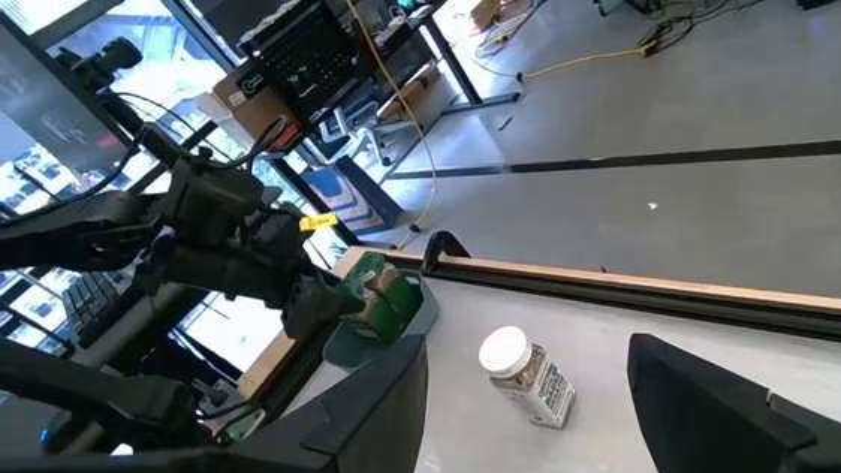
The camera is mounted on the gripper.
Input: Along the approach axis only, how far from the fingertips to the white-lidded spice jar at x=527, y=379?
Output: 25 cm.
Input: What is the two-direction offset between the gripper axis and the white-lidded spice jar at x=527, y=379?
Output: Right: 2 cm, down: 17 cm.
